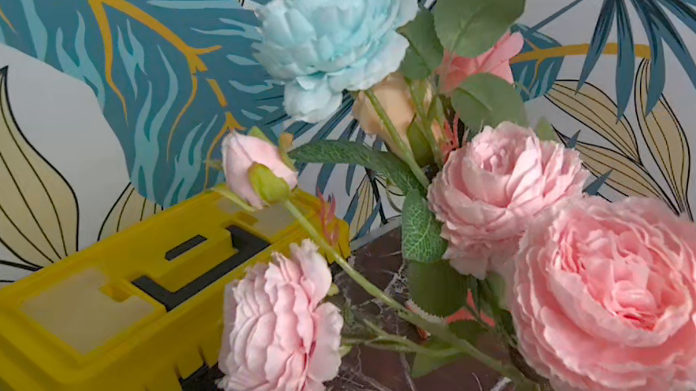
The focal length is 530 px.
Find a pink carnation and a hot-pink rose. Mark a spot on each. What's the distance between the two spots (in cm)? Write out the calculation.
Pink carnation: at (282, 347), depth ≈ 20.9 cm
Hot-pink rose: at (623, 291), depth ≈ 16.2 cm
Difference across the image ≈ 11.9 cm
Depth difference = 20.9 - 16.2 = 4.7 cm
Distance = sqrt(difference across the image^2 + depth difference^2) = sqrt(11.9^2 + 4.7^2) = 12.8 cm
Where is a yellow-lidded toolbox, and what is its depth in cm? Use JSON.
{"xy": [93, 344], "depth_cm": 43.2}
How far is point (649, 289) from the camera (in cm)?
16.2
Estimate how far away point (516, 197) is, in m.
0.225
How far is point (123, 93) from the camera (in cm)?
55.9
